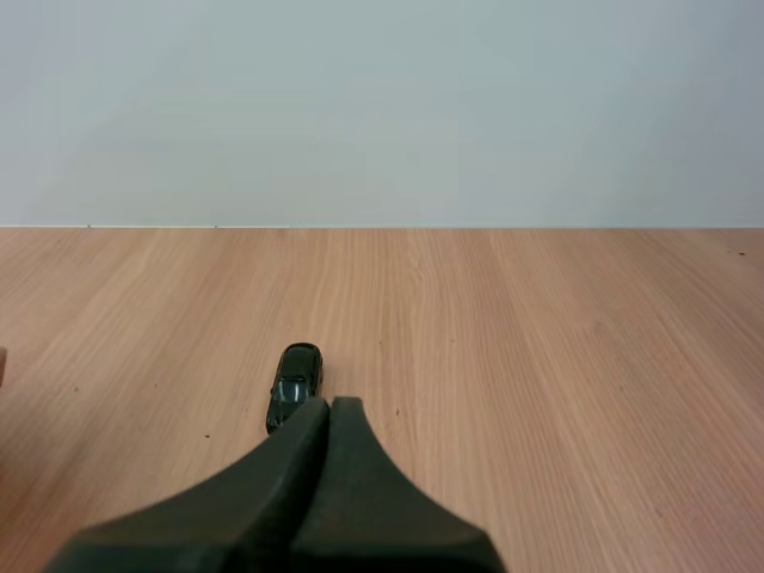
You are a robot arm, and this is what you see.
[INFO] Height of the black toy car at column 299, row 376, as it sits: 0.022m
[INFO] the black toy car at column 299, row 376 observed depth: 0.280m
